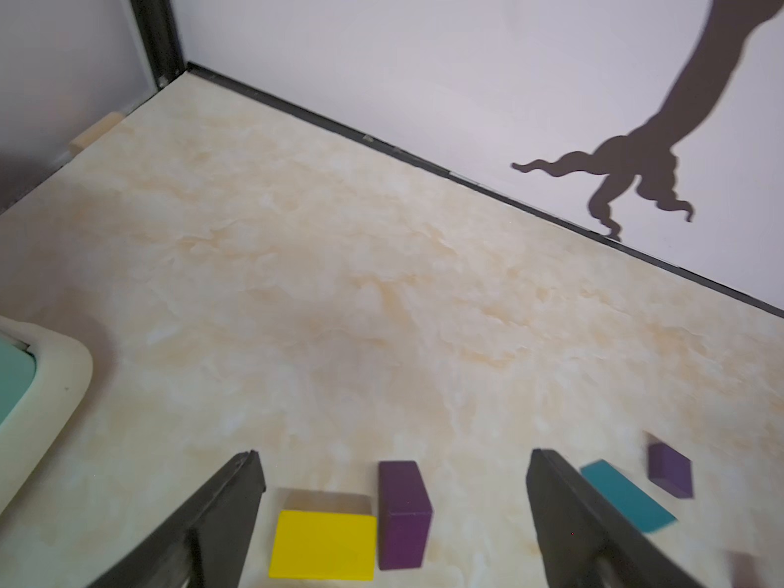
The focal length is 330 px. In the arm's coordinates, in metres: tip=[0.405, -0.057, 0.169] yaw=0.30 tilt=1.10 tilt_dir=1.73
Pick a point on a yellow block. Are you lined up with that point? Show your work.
Yellow block: pixel (323, 544)
Going straight down, the gripper lands at: (330, 508)
Error right in the image ≈ -0.003 m
Error up in the image ≈ -0.018 m
Image right, in the arm's axes = (cos(yaw), sin(yaw)) = (cos(0.30), sin(0.30)) = (0.955, 0.296)
Image up, in the arm's axes = (-sin(yaw), cos(yaw)) = (-0.296, 0.955)
Move = error right * image right + error up * image up = -0.003 * (0.955, 0.296) + (-0.018) * (-0.296, 0.955) = (0.002, -0.018) m
Target = tip + move = (0.405, -0.057) + (0.002, -0.018) = (0.407, -0.075) m
Length of the move = sqrt(0.002^2 + (-0.018)^2) = 0.018 m
Lined up (within 0.02 m)? 0.018 < 0.02, so yes
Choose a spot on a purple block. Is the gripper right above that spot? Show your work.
Purple block: pixel (403, 514)
Going straight down, the gripper lands at: (330, 508)
Error right in the image ≈ 0.041 m
Error up in the image ≈ -0.004 m
Image right, in the arm's axes = (cos(yaw), sin(yaw)) = (cos(0.30), sin(0.30)) = (0.955, 0.296)
Image up, in the arm's axes = (-sin(yaw), cos(yaw)) = (-0.296, 0.955)
Move = error right * image right + error up * image up = 0.041 * (0.955, 0.296) + (-0.004) * (-0.296, 0.955) = (0.040, 0.008) m
Target = tip + move = (0.405, -0.057) + (0.040, 0.008) = (0.445, -0.049) m
Length of the move = sqrt(0.040^2 + 0.008^2) = 0.041 m
Lined up (within 0.02 m)? 0.041 >= 0.02, so no
